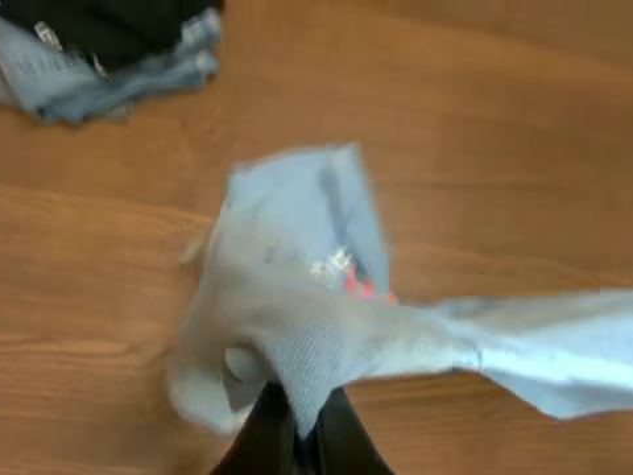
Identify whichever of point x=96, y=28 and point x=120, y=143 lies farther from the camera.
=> point x=120, y=143
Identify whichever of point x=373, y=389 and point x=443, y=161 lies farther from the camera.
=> point x=443, y=161
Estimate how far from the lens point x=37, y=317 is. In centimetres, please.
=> 45.1 cm
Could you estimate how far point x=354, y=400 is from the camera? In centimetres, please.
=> 50.0 cm
